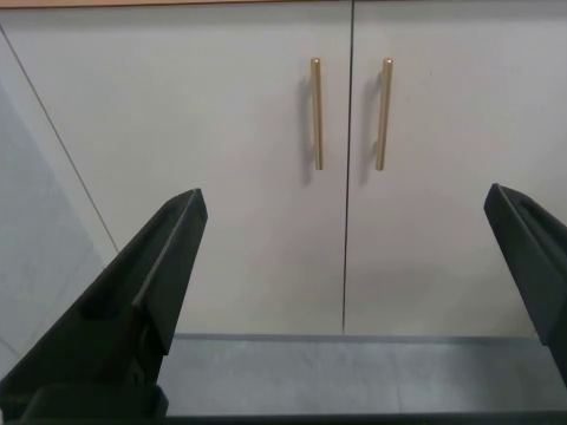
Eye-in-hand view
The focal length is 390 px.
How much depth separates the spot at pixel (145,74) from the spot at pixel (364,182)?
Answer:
2.8 in
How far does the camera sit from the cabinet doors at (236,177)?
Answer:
21.9 in
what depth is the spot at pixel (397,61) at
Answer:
16.7 in
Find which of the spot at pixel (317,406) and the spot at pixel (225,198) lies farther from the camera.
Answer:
the spot at pixel (317,406)
